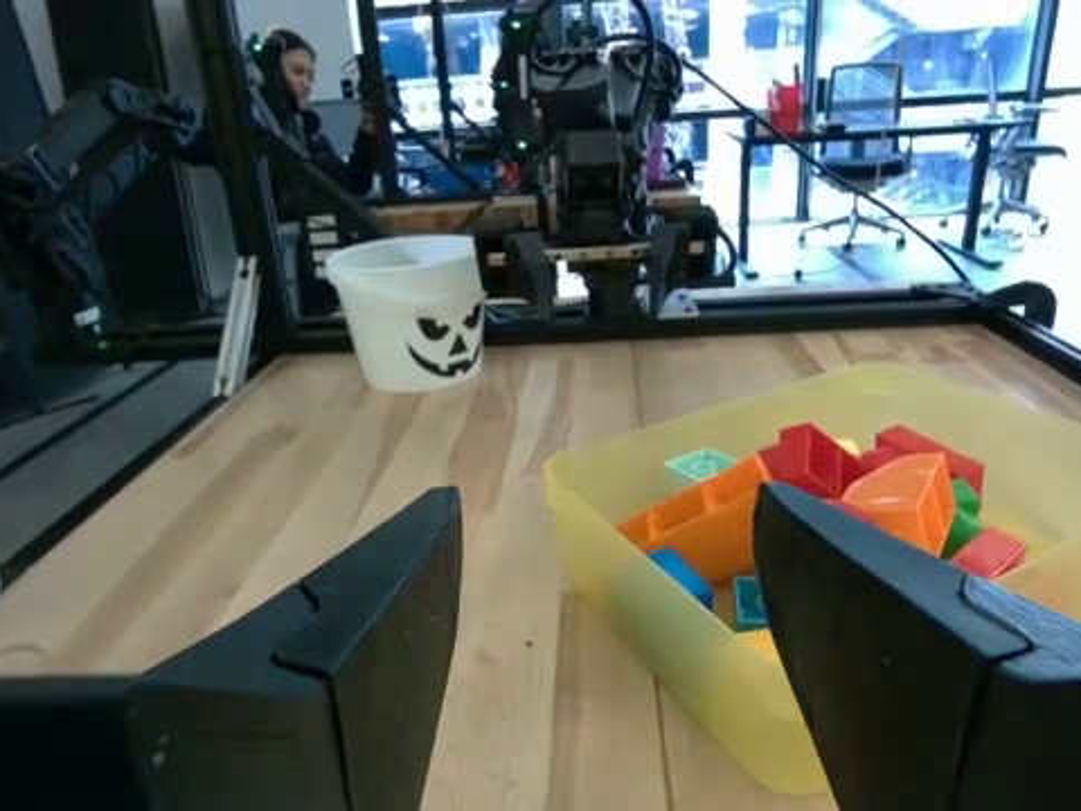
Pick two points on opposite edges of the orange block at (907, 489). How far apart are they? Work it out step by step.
Actual size ≈ 4.0 cm
Edge pixels: (875, 473), (953, 513)
Size in pixels = √((953 − 875)² + (513 − 473)²) = 88 px
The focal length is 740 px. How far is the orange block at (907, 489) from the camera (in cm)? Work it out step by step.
Depth = focal length × actual size / size in pixels = 740 × 4.0 / 88 = 33.6 cm
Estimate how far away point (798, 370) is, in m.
0.65
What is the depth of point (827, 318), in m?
0.75
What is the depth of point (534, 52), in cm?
59.2
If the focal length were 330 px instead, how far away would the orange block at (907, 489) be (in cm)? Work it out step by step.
Depth = focal length × actual size / size in pixels = 330 × 4.0 / 88 = 15.0 cm
